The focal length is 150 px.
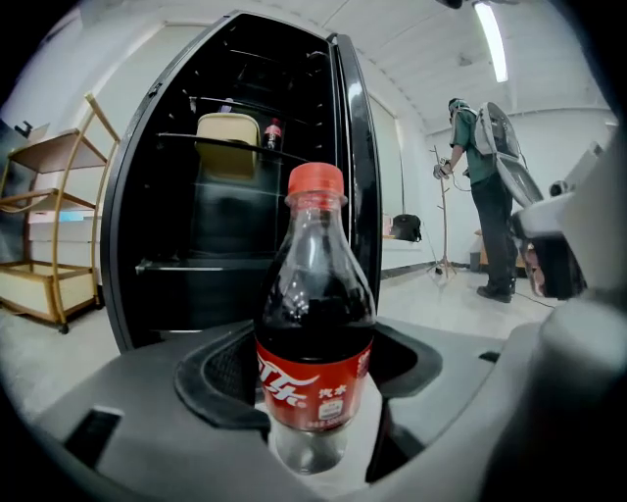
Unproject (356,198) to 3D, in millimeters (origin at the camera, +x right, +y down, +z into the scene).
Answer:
(71, -83, 230)

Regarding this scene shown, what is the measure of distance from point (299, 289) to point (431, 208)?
295.4cm

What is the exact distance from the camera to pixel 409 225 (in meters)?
1.537

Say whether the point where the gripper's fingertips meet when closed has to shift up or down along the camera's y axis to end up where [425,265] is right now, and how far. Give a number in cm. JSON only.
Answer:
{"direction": "down", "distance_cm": 20.4}

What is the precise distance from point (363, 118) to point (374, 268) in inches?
10.91

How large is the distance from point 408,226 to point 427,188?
3.954 feet

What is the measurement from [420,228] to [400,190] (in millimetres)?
646

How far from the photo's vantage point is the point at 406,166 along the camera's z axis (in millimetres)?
1945

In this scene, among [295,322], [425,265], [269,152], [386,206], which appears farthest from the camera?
[425,265]

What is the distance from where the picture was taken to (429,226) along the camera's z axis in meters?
2.032

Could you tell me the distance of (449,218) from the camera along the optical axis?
2.194 m

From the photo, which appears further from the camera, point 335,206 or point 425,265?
point 425,265

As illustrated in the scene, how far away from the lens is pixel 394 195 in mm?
1834

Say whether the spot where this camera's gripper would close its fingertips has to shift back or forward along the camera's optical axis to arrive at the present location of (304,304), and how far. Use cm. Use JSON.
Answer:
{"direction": "back", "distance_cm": 3.0}

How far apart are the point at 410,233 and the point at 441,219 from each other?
1.839 m

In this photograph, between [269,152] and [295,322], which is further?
[269,152]

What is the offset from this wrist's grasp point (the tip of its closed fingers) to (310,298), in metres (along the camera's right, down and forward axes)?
(-0.010, -0.025, -0.029)

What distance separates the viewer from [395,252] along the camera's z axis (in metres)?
1.358

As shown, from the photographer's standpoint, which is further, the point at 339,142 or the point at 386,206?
the point at 386,206

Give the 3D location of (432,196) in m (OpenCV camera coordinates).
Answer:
(2.152, -0.942, 2.151)

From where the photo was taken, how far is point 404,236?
155.3cm

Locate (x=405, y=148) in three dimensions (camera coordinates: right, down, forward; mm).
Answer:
(1513, -1649, 1917)

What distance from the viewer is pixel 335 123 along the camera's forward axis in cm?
24.5

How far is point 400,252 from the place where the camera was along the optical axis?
1.422m

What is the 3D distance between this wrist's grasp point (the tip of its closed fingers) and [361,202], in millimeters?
188

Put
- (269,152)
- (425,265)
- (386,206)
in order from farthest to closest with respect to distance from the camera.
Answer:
(425,265) → (386,206) → (269,152)

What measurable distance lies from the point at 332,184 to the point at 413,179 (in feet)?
8.405
